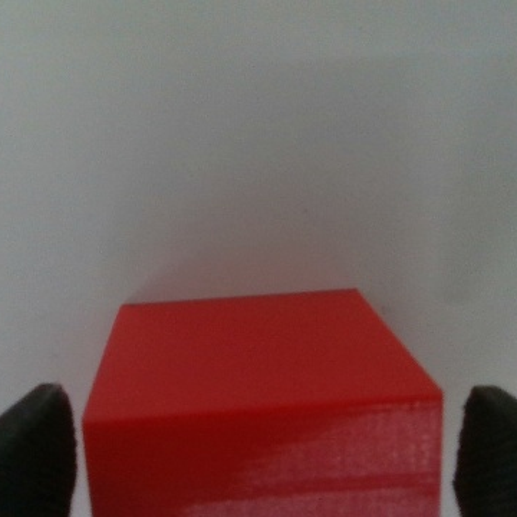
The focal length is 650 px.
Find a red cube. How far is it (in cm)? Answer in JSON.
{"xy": [256, 388], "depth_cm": 9.8}
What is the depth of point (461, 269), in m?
0.145
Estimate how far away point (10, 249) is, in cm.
13.7
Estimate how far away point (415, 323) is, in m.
0.147
